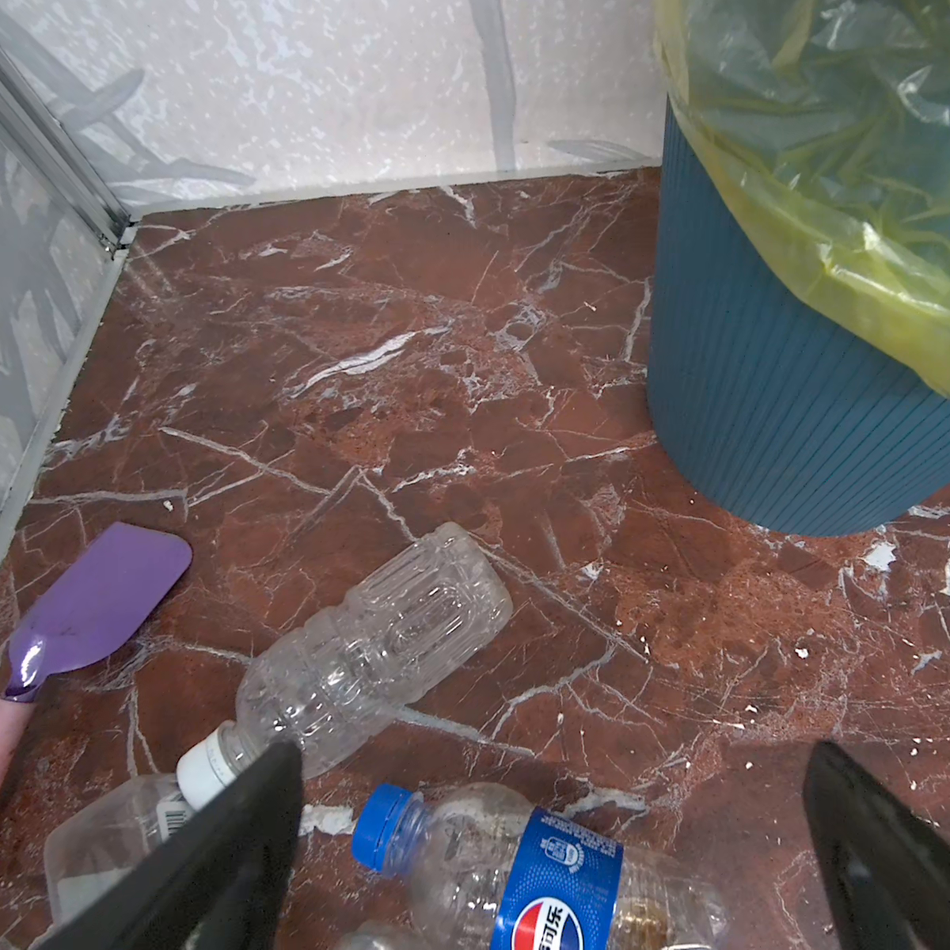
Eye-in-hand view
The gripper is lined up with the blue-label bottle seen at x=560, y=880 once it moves 0.00 m to the right and 0.14 m down.
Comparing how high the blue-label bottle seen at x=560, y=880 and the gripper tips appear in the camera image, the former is lower.
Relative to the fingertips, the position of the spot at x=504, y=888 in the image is lower.
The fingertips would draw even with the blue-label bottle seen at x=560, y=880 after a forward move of 0.05 m.
